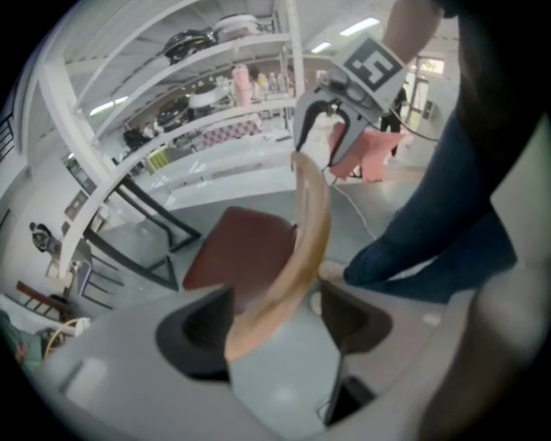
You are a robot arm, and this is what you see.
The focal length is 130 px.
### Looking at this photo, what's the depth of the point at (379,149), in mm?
837

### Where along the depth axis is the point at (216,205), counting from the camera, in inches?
49

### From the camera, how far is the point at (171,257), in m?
0.92

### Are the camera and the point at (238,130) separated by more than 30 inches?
Yes.

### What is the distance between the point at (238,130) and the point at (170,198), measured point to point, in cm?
147

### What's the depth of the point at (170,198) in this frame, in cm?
168

